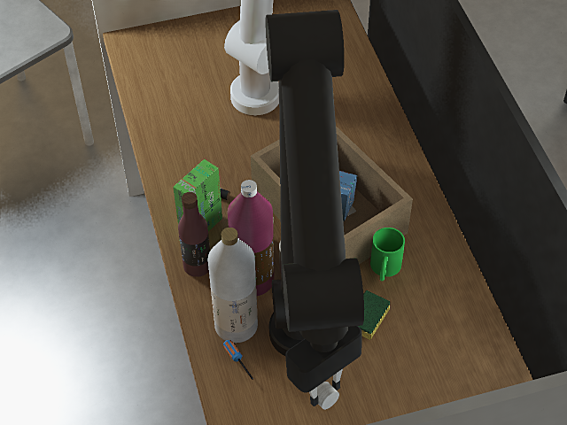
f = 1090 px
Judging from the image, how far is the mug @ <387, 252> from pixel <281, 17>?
0.80 meters.
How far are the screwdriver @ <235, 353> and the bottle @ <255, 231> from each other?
0.26 meters.
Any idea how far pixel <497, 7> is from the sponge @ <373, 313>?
1.91 meters.
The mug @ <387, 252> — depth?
2.22 meters.
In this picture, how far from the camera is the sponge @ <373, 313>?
2.20 meters.
